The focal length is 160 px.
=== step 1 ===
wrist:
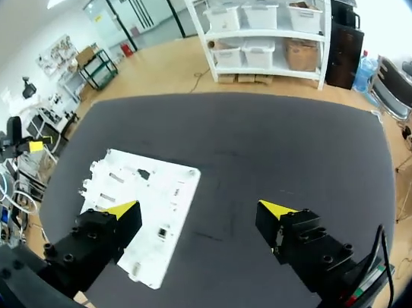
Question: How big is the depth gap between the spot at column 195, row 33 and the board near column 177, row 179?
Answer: About 79.3 inches.

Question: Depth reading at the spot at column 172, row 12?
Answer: About 77.8 inches.

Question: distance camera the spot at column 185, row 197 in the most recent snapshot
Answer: About 10.5 inches.

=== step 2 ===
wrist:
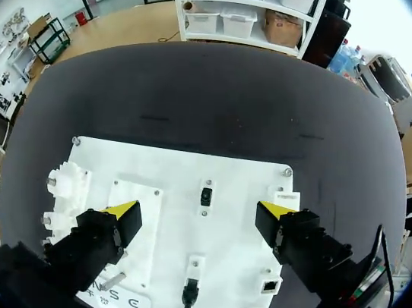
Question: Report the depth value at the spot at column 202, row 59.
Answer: About 9.2 inches.

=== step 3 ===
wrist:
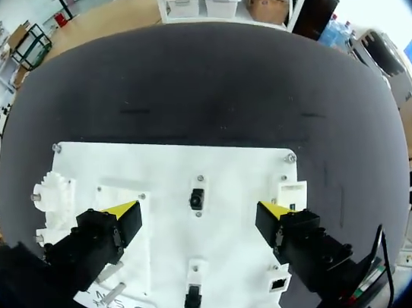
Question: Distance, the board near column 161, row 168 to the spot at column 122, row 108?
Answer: About 3.6 inches.

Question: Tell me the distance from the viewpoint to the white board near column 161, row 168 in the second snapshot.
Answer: About 6.6 inches.

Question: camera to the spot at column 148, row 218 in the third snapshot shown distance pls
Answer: About 5.1 inches.

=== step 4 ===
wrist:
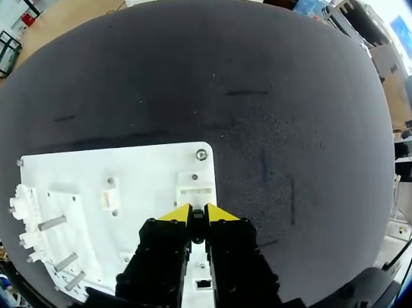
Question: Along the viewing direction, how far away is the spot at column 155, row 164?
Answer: About 5.3 inches.

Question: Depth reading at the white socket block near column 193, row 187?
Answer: About 4.6 inches.

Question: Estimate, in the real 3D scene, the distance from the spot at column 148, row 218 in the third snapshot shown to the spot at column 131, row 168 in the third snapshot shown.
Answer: About 2.0 inches.

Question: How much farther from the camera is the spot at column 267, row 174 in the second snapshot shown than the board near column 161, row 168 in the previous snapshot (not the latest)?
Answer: 0.9 inches.

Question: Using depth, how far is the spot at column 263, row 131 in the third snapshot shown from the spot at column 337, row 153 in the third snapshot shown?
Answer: About 4.3 inches.

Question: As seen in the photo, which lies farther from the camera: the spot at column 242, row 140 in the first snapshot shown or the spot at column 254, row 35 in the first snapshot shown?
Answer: The spot at column 254, row 35 in the first snapshot shown.

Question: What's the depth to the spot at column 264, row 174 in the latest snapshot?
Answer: About 5.9 inches.

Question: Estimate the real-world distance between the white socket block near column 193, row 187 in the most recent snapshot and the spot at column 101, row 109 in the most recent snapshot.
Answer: About 5.0 inches.

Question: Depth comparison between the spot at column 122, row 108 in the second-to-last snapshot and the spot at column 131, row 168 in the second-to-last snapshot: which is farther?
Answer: The spot at column 122, row 108 in the second-to-last snapshot.

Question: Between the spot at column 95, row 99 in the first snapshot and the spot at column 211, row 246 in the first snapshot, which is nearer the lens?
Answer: The spot at column 211, row 246 in the first snapshot.

